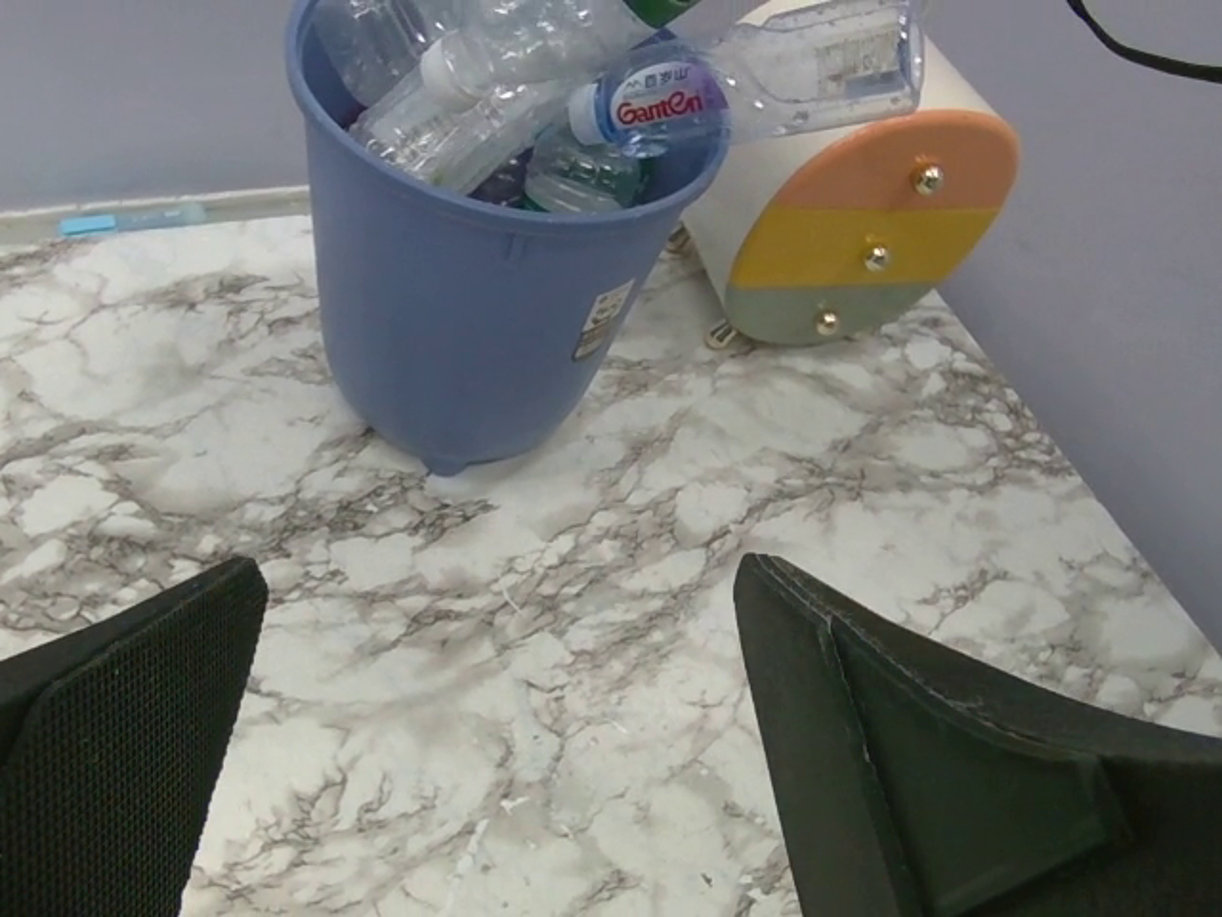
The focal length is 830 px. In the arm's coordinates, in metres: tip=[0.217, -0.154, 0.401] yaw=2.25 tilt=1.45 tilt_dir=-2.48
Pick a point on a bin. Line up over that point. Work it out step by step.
Bin: at (478, 295)
Going straight down, the gripper lands at: (385, 869)
Error right in the picture: about 0.015 m
Error up in the picture: about 0.251 m
Picture right, in the arm's axes = (cos(yaw), sin(yaw)) = (cos(2.25), sin(2.25)) = (-0.628, 0.778)
Picture up, in the arm's axes = (-sin(yaw), cos(yaw)) = (-0.778, -0.628)
Move = error right * picture right + error up * picture up = 0.015 * (-0.628, 0.778) + 0.251 * (-0.778, -0.628) = (-0.205, -0.146) m
Target = tip + move = (0.217, -0.154) + (-0.205, -0.146) = (0.012, -0.300) m
Length of the move = sqrt((-0.205)^2 + (-0.146)^2) = 0.252 m
Lined up already (within 0.02 m)? 0.252 >= 0.02, so no
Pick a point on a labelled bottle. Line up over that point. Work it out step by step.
Labelled bottle: at (814, 71)
Going straight down, the gripper lands at: (385, 869)
Error right in the picture: about 0.166 m
Error up in the picture: about 0.325 m
Picture right, in the arm's axes = (cos(yaw), sin(yaw)) = (cos(2.25), sin(2.25)) = (-0.628, 0.778)
Picture up, in the arm's axes = (-sin(yaw), cos(yaw)) = (-0.778, -0.628)
Move = error right * picture right + error up * picture up = 0.166 * (-0.628, 0.778) + 0.325 * (-0.778, -0.628) = (-0.357, -0.075) m
Target = tip + move = (0.217, -0.154) + (-0.357, -0.075) = (-0.140, -0.229) m
Length of the move = sqrt((-0.357)^2 + (-0.075)^2) = 0.365 m
Lined up already (within 0.02 m)? 0.365 >= 0.02, so no
